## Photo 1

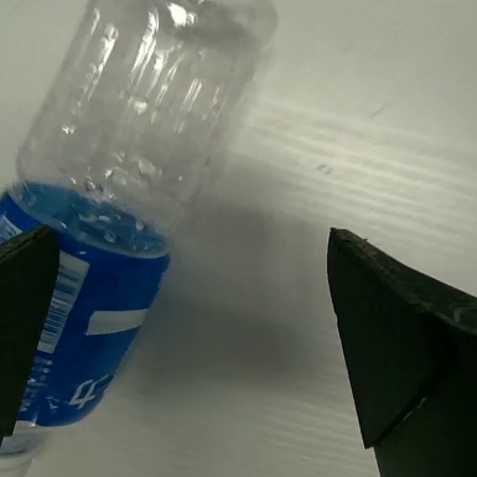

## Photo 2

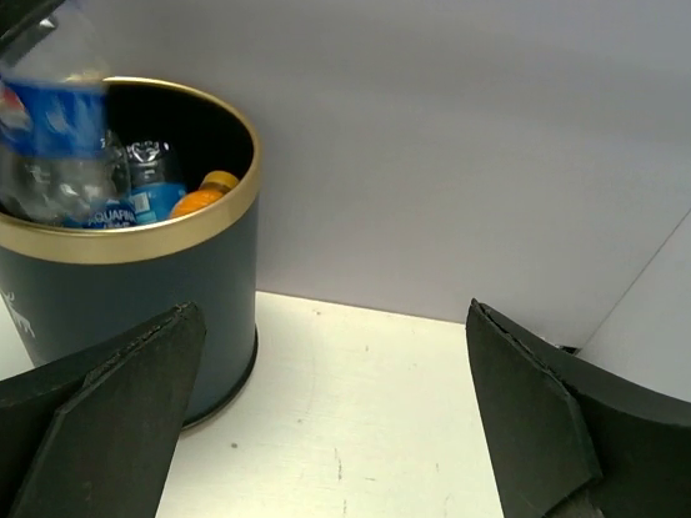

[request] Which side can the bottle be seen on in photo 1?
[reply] left
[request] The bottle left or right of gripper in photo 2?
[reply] left
